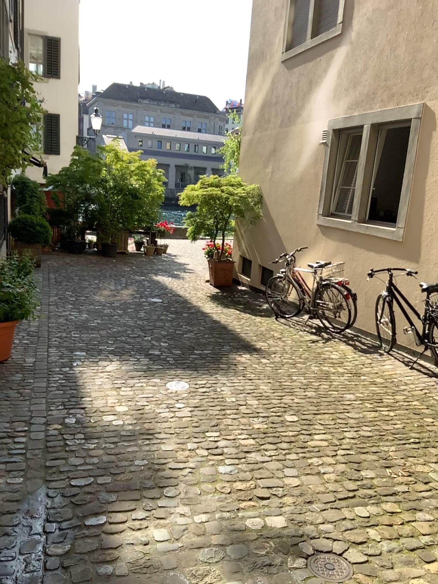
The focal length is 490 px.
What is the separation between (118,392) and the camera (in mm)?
3777

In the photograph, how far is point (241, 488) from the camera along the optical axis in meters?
2.58

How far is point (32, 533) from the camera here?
2123mm

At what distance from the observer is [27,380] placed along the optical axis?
3889 millimetres

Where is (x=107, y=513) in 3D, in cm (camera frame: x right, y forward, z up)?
(-53, 229, -105)

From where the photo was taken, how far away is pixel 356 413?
3701 mm

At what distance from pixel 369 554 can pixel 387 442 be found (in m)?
1.21

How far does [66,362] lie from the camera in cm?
438

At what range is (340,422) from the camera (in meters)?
3.51

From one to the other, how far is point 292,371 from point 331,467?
1.75 meters

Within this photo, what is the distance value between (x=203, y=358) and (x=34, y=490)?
2.62m

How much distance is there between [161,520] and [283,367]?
2617 mm

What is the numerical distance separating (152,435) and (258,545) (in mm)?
1136

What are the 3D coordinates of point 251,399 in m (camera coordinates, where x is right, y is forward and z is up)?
(0.25, 3.85, -0.86)

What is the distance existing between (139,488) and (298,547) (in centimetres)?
85

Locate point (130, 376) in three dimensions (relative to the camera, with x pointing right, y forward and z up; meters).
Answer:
(-0.77, 4.17, -0.74)

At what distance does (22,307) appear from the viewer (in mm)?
4469

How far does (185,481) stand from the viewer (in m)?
2.60
